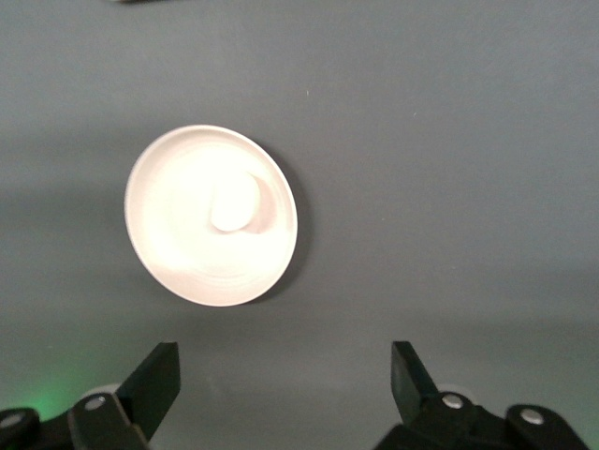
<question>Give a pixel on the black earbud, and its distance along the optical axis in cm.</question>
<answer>I can't spot any black earbud.</answer>
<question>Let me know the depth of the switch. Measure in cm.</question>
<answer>I can't tell, because I don't see any switch.</answer>
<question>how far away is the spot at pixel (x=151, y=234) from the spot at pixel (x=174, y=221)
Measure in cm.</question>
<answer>approx. 3.0 centimeters</answer>
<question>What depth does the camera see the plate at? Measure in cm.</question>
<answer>approx. 41.9 centimeters</answer>
